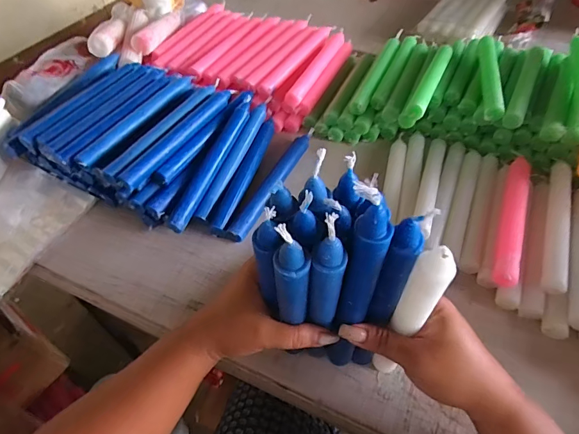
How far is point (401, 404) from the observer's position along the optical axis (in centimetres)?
36.5

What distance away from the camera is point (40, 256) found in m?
0.476

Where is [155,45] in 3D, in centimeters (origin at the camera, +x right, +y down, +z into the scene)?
(-22.1, -28.5, 65.7)

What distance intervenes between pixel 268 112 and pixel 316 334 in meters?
0.393

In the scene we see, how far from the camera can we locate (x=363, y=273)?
258 mm

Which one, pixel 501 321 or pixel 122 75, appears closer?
pixel 501 321

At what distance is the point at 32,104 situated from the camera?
577 mm

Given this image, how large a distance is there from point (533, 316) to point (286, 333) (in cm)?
26.9

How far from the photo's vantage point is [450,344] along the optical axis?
28.0 cm

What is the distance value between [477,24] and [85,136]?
0.702m

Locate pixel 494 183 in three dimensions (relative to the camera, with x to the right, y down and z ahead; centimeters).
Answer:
(26.4, -4.3, 51.0)

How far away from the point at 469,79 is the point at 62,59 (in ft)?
2.089

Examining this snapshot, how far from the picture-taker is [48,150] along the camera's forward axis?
0.486 meters

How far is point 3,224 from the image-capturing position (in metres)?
0.505

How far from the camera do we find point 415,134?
0.580 meters

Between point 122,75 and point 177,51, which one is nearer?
point 122,75

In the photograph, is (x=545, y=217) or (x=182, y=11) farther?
(x=182, y=11)

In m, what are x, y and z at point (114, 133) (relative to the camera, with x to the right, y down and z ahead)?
(-0.222, -0.106, 0.503)

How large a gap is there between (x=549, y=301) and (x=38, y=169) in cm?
65.8

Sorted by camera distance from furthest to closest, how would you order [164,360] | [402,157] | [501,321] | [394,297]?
1. [402,157]
2. [501,321]
3. [164,360]
4. [394,297]

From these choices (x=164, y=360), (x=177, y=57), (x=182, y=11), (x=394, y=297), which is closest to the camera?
(x=394, y=297)

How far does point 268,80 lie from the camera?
0.603 m

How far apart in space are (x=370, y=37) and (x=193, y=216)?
0.553 metres
